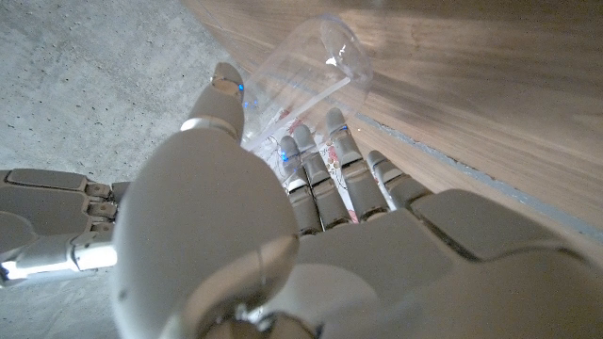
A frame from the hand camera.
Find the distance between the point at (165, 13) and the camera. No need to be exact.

around 0.57 m

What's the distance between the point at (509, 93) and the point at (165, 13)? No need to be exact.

around 0.76 m

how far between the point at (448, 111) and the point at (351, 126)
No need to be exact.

around 0.20 m

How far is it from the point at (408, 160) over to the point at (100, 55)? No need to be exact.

around 0.76 m

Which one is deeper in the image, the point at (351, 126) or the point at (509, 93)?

the point at (351, 126)

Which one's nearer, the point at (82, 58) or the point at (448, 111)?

the point at (448, 111)

